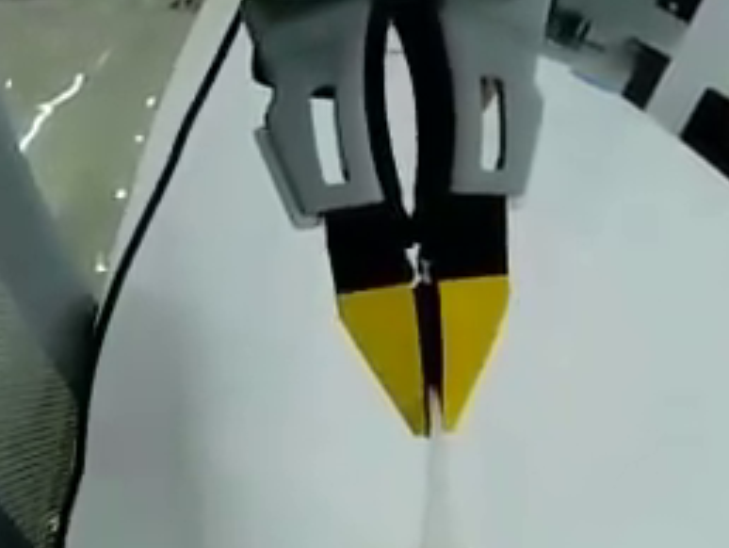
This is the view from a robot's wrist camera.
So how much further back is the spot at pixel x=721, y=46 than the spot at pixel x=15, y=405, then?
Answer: The spot at pixel x=721, y=46 sits 184.2 cm further back.
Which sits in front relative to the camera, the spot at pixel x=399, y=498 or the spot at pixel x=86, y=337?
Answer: Going with the spot at pixel x=399, y=498.
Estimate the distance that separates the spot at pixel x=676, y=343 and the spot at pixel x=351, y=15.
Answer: It's about 43.4 cm.
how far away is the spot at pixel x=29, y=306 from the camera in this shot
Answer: Maybe 30.7 cm.
